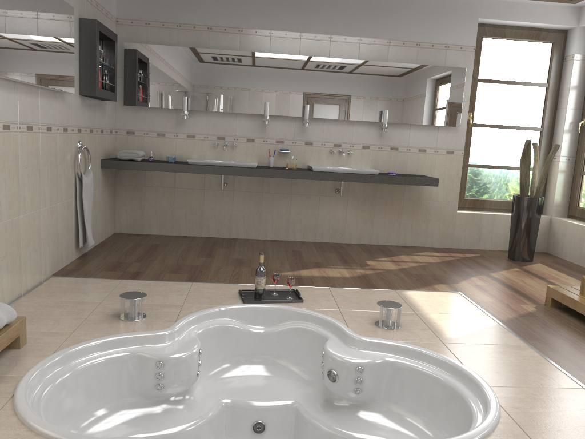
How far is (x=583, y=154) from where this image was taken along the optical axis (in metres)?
5.37

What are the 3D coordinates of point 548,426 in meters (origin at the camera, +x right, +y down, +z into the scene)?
(1.02, 0.82, 2.02)

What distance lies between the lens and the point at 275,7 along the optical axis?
198 inches

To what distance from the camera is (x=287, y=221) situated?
539 cm

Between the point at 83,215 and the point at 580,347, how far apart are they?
12.1ft

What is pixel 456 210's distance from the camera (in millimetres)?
5500

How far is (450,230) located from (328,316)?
293 centimetres

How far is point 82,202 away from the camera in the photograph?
416 centimetres

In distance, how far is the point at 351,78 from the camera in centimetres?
512

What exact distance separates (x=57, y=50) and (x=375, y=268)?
295 cm

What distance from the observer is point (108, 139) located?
16.0ft

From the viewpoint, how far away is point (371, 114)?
5.19 metres

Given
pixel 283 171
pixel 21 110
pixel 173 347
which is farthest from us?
pixel 283 171

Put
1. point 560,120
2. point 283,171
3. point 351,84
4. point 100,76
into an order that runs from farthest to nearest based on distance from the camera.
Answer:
1. point 560,120
2. point 351,84
3. point 283,171
4. point 100,76

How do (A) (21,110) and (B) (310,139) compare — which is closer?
(A) (21,110)

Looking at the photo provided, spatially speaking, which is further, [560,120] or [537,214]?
[560,120]

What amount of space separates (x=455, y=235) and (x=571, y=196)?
1320 mm

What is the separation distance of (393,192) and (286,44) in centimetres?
189

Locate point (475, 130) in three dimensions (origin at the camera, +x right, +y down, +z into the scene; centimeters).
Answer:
(201, -98, 557)

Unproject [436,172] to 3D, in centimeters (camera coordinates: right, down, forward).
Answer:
(154, -50, 542)

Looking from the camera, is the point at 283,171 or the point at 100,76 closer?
the point at 100,76

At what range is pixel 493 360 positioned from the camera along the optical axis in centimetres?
262

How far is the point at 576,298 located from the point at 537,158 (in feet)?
7.11
